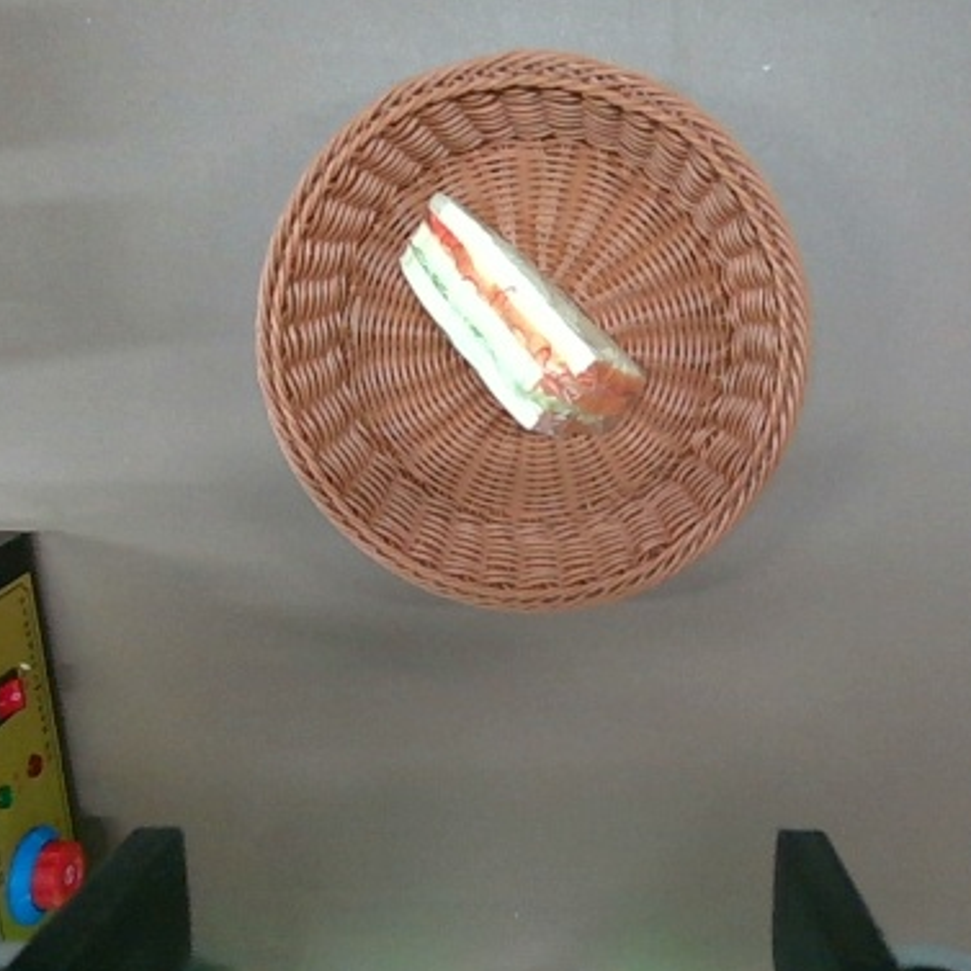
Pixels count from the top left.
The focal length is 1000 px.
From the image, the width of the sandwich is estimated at 5.3 centimetres.
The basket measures 29.1 centimetres across.
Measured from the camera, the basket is 57.6 centimetres away.
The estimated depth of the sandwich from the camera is 47.8 centimetres.
